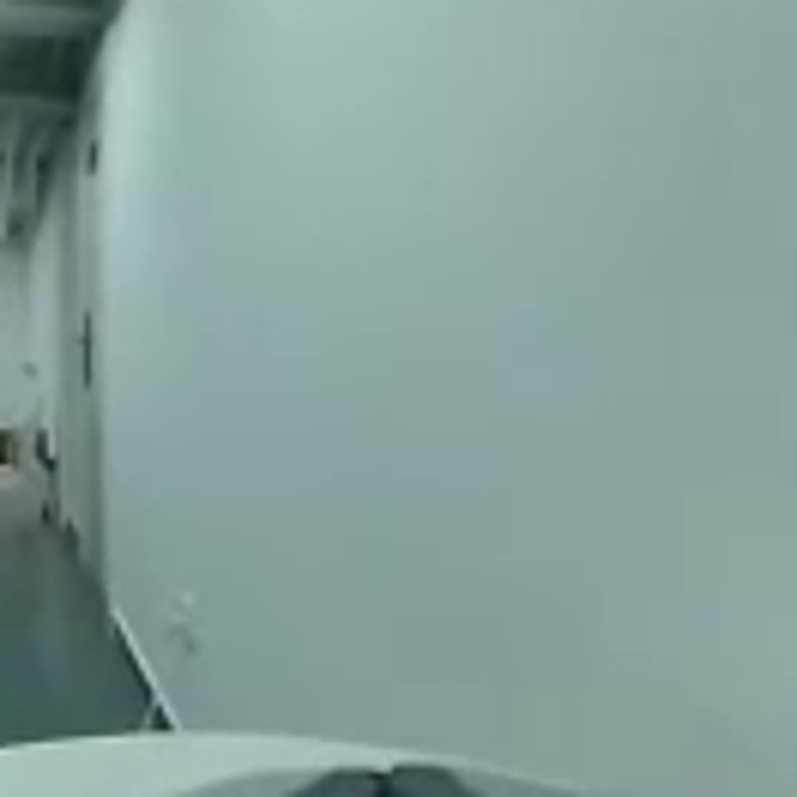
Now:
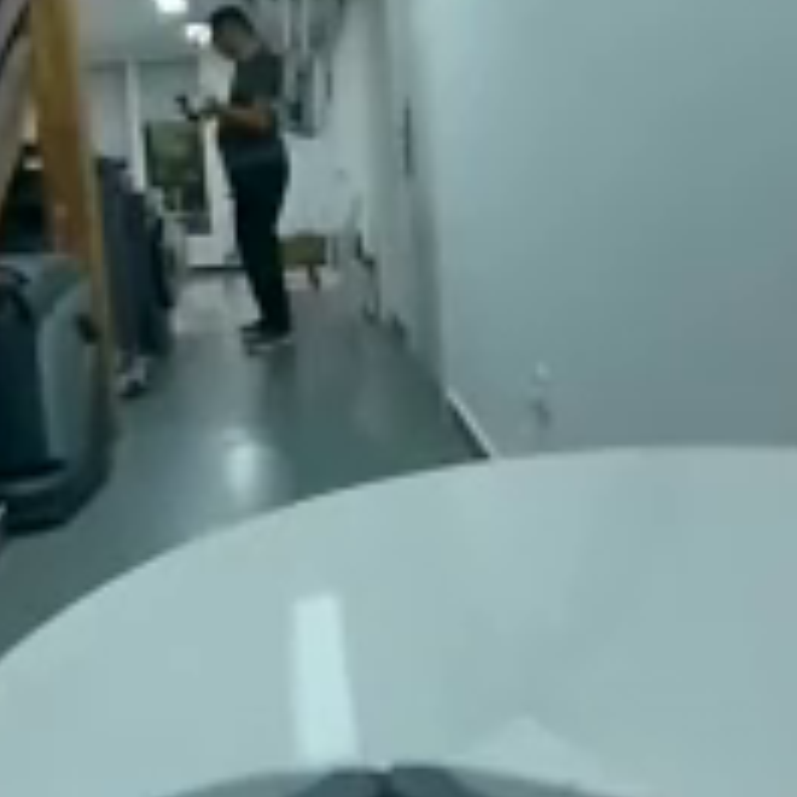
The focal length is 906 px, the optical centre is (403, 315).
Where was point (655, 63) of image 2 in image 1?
[271, 325]
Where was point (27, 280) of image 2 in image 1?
out of view
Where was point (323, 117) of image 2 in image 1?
out of view
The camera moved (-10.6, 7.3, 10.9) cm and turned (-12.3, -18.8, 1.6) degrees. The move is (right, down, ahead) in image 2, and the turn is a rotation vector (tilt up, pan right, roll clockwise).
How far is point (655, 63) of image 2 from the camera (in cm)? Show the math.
In image 1: (271, 325)
Lens distortion: too large to triangulate
Depth ≈ 121.5 cm
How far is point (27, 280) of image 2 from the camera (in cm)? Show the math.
In image 1: out of view, so can't triangulate
Depth ≈ 238.5 cm
